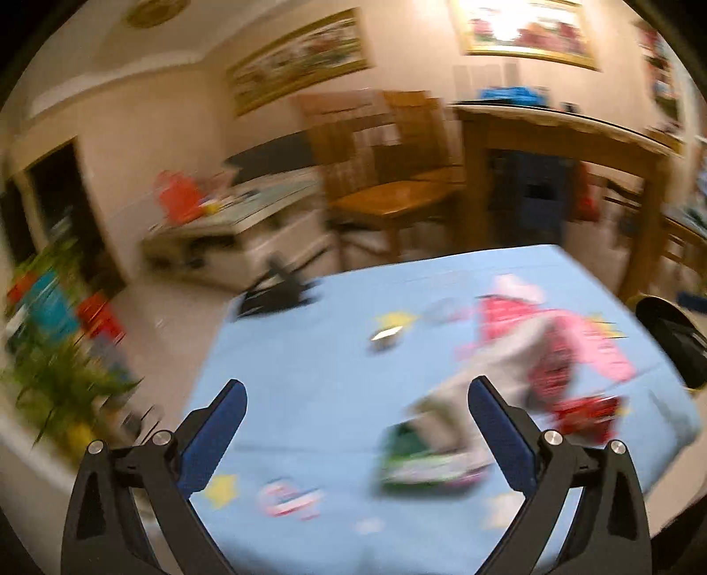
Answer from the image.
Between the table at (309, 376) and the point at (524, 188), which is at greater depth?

The point at (524, 188).

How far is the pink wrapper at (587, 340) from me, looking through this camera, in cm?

About 24.4 centimeters.

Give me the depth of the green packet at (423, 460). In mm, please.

About 186 millimeters.

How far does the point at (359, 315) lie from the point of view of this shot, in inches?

About 14.9 inches.

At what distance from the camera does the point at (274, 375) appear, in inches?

About 12.4 inches.

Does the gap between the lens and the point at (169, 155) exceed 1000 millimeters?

Yes.

